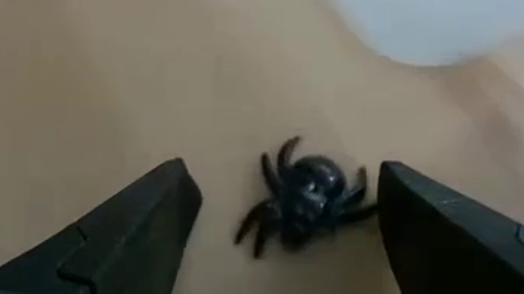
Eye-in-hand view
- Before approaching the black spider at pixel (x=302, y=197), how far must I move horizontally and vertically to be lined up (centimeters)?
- Right 0.3 cm, down 0.1 cm.
